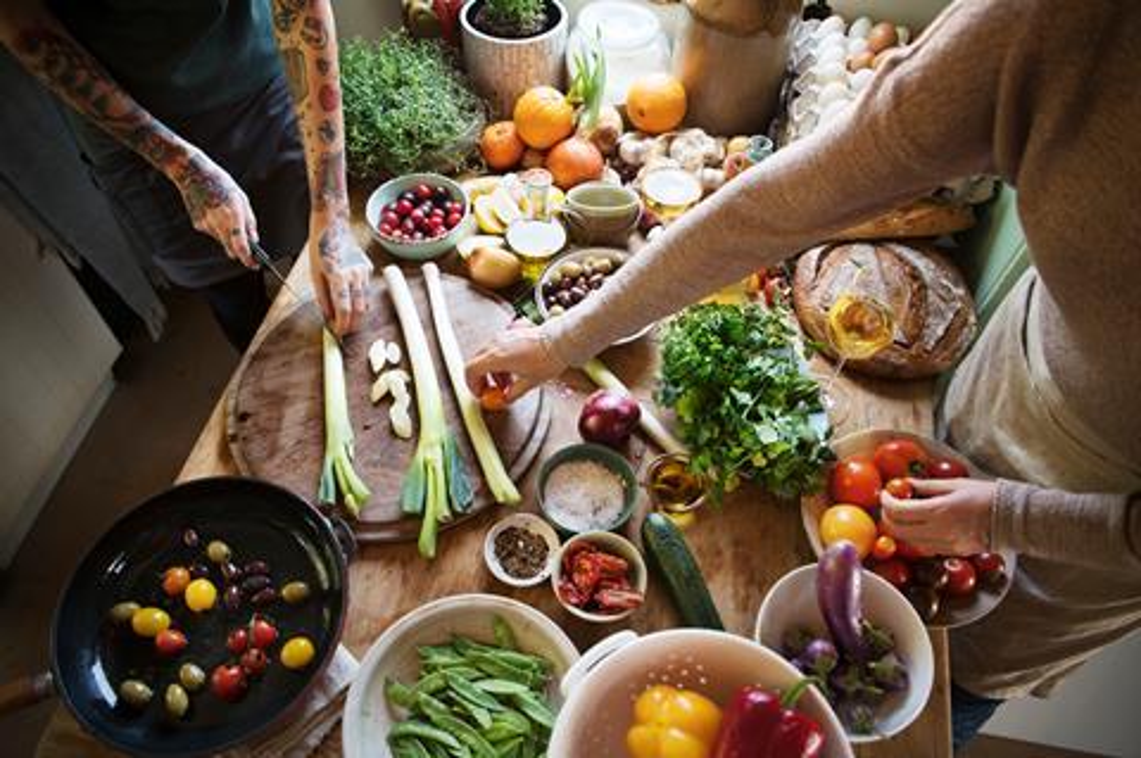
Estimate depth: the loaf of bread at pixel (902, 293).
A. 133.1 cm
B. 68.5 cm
A.
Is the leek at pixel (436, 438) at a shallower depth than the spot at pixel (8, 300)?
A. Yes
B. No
A.
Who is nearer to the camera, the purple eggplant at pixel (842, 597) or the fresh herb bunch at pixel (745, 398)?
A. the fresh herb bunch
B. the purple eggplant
B.
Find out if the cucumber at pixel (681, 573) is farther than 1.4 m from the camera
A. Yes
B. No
B.
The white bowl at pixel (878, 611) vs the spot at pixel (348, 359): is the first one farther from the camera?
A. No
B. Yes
A.
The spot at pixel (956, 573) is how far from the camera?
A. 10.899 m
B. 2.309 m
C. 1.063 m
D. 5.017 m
C.
